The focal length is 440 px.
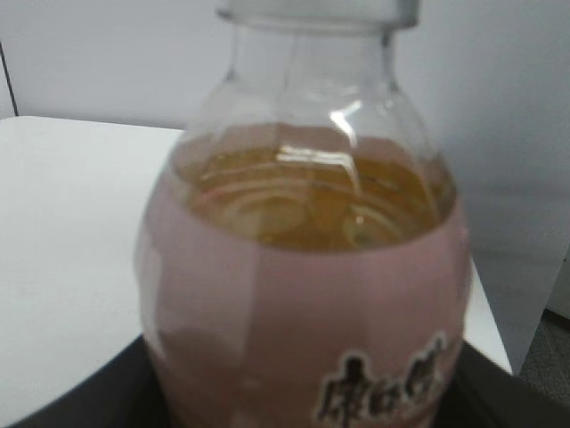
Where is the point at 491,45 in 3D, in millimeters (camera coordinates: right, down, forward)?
(227, -170, 487)

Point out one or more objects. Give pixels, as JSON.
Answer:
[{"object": "bottle", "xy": [307, 268]}]

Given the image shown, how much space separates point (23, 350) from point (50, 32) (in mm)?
472

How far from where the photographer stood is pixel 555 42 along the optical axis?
476mm

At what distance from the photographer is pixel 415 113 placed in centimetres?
54.3

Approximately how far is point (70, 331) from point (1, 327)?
4.3 centimetres

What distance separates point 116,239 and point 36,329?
0.104 meters

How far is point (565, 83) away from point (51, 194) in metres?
0.557

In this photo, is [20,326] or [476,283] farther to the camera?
[476,283]

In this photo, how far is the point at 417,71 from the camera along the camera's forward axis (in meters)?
0.514

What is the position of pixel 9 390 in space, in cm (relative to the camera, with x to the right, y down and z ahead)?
(-14.6, 10.1, 23.3)

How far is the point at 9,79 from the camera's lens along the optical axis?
0.624m

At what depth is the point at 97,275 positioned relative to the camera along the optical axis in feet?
1.057

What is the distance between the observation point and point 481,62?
1.629 ft

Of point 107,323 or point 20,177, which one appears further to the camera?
point 20,177

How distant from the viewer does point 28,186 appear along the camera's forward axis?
440mm

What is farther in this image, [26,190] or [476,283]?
[26,190]

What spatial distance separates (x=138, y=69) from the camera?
1.914 feet
